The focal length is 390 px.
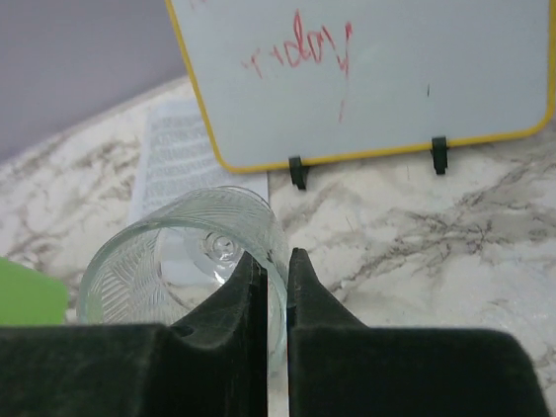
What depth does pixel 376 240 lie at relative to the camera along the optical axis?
385 millimetres

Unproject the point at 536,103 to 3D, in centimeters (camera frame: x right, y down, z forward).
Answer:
(23.0, -9.3, 33.0)

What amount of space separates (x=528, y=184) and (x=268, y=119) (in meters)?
0.27

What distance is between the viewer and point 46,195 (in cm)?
63.7

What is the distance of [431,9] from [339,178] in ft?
0.61

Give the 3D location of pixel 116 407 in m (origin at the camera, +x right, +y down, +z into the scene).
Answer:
(-0.013, 0.016, 0.032)

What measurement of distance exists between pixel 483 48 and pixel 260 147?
24.1 centimetres

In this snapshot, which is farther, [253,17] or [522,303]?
[253,17]

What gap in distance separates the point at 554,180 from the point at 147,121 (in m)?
0.55

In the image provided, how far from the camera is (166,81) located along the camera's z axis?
646 mm

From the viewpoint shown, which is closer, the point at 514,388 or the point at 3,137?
the point at 514,388

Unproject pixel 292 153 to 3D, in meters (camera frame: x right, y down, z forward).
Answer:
(0.017, -0.061, 0.432)

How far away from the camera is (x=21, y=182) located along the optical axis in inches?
26.89

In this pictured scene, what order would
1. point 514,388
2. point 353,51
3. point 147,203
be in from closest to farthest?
point 514,388, point 353,51, point 147,203

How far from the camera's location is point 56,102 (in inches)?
25.60

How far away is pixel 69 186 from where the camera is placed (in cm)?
62.5

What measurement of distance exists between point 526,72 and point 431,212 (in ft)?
0.49

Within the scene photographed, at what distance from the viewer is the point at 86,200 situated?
0.59 m

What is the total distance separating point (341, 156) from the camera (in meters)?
0.41

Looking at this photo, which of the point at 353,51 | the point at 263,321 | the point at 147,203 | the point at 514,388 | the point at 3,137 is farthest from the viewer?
the point at 3,137

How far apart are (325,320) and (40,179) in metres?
0.72

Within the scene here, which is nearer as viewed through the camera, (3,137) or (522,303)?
(522,303)

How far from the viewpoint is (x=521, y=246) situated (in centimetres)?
32.9
